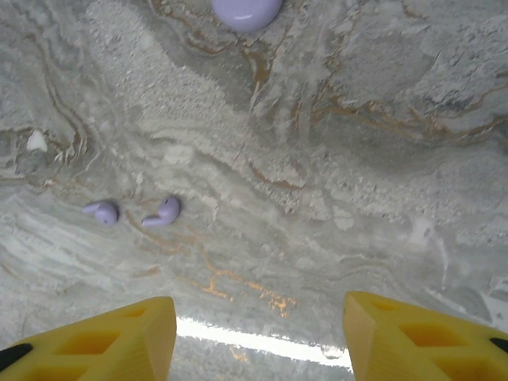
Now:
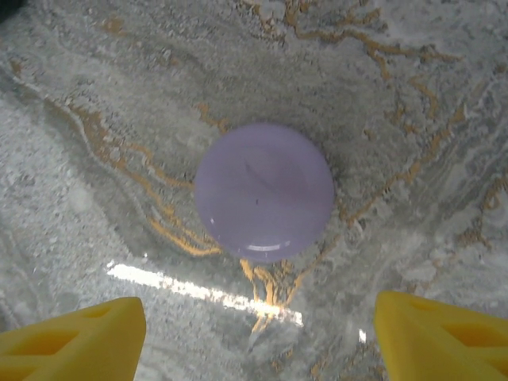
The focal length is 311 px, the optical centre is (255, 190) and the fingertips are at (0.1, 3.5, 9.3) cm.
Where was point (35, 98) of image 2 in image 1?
out of view
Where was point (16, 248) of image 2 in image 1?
[105, 85]
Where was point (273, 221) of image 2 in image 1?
out of view
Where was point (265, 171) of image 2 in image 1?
out of view
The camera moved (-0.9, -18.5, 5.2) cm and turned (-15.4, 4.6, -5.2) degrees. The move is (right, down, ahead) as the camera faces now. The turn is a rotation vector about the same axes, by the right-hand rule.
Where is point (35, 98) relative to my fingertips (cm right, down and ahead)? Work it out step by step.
In image 1: out of view, so can't triangulate
Estimated depth ≈ 13.1 cm
Right of the camera ≈ -9.4 cm
Down from the camera ≈ -4.0 cm
From the fingertips = (right, down, depth) - fingertips = (-9.4, -4.0, 13.1) - (0.1, 3.5, 9.3) = (-9.5, -7.5, 3.8) cm
Between the fingers? no
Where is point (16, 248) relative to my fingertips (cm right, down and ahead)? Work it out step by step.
In image 1: (105, 85)
Lens distortion: small
Without the rotation = (105, 85) rotated by (15.4, -4.6, 5.2) degrees = (63, -47)
Parallax in y = -47 - 248 = -295 px
Pixels from centre = -47 - 190 = -237 px
Depth = (focal length × move down - pixels from centre × move ahead) / parallax = (311 × (-18.5) - (-237) × 5.2) / (-295) = (-5753.5 - (-1232.4)) / (-295) = -4521.1 / (-295) = 15.3 cm
Right of the camera = (x - centre x) × depth / focal length = (16 - 255) × 15.3 / 311 = -11.8 cm
Down from the camera = (y - centre y) × depth / focal length = (248 - 190) × 15.3 / 311 = 2.9 cm
From the fingertips = (right, down, depth) - fingertips = (-11.8, 2.9, 15.3) - (0.1, 3.5, 9.3) = (-11.9, -0.6, 6.0) cm
Between the fingers? no
